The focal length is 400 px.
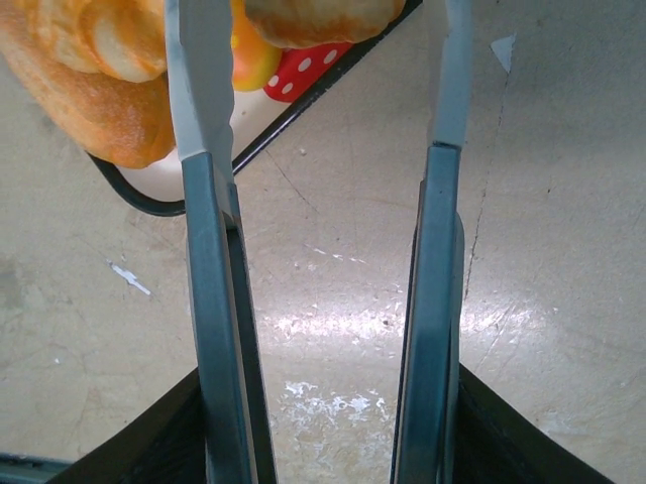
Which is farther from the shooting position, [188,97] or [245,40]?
[245,40]

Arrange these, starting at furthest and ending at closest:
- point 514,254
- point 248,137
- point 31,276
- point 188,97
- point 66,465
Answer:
point 66,465, point 31,276, point 248,137, point 514,254, point 188,97

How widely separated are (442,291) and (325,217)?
0.427 feet

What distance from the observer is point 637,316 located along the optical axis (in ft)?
0.555

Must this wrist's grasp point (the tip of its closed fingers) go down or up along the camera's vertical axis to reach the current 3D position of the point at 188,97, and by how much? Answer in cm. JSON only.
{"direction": "up", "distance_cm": 6.4}

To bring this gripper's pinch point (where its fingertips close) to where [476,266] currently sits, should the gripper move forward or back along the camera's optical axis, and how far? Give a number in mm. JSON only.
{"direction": "forward", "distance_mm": 89}

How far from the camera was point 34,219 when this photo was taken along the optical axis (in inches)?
10.52

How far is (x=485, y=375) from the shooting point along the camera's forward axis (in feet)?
0.646

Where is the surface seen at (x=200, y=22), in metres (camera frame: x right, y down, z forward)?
(-0.030, -0.053, 0.095)

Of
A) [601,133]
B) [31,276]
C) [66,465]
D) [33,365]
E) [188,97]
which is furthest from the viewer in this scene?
[66,465]

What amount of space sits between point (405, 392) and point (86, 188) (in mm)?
245

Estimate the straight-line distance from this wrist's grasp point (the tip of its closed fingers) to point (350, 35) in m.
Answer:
0.110

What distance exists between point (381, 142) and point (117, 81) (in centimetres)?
12.2

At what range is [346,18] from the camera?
0.131 m

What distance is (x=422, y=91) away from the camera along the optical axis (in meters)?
0.173

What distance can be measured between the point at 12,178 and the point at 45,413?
0.191 m

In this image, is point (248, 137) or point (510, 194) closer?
point (510, 194)

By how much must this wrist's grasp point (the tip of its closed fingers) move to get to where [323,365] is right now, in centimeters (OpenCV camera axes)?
(-0.1, 3.9, 12.9)

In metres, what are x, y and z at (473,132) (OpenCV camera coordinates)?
(0.066, -0.047, 0.171)

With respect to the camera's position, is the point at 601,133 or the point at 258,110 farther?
the point at 258,110

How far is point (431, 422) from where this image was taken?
0.238 feet

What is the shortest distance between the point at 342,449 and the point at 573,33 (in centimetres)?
23.8

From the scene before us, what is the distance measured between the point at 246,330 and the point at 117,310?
216mm

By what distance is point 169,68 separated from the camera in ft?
0.287

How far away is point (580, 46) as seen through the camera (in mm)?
152

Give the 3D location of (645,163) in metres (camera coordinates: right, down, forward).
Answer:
(0.128, -0.030, 0.155)

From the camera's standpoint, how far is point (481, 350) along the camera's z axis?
19.4cm
